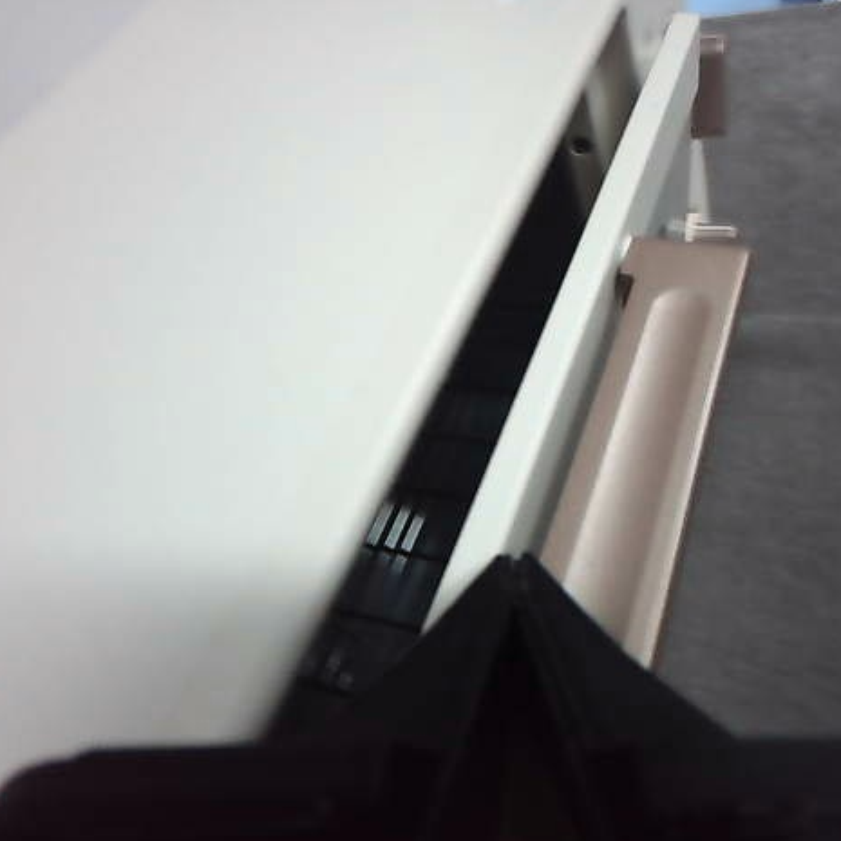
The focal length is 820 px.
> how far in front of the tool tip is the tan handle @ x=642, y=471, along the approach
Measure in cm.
3.4cm forward.
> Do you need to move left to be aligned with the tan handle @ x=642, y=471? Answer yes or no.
no
